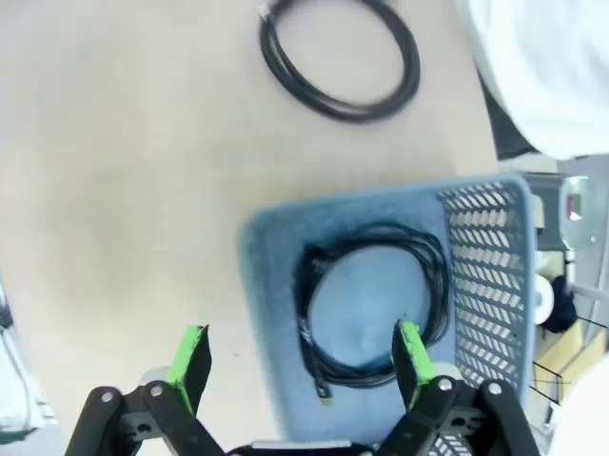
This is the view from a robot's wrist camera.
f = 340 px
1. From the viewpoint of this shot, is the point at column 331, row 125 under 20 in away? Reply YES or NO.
YES
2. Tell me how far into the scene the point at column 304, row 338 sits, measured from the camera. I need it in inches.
Roughly 13.0 in.
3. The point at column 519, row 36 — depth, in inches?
That's 11.1 in.
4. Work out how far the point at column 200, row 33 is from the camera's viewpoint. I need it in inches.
11.6 in or so.
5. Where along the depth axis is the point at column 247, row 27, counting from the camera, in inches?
I'd estimate 11.8 in.
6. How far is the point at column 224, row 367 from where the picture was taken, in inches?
I'd estimate 13.0 in.
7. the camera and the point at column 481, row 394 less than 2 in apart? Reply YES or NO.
NO
